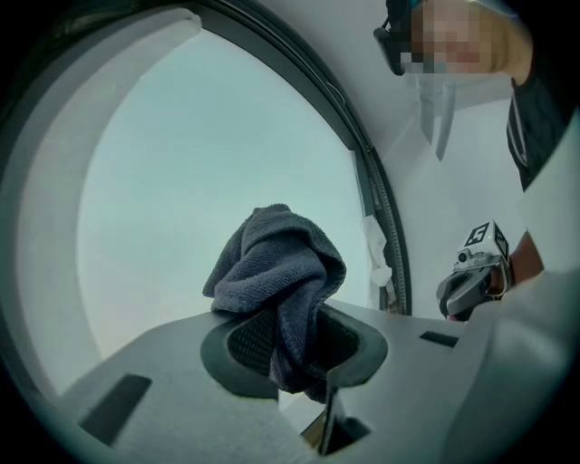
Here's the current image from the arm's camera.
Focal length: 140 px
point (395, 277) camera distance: 17.2 inches.
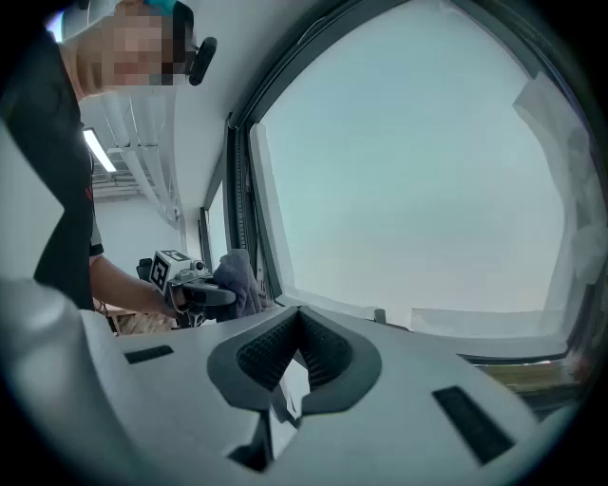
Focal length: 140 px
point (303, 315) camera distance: 3.6 inches.
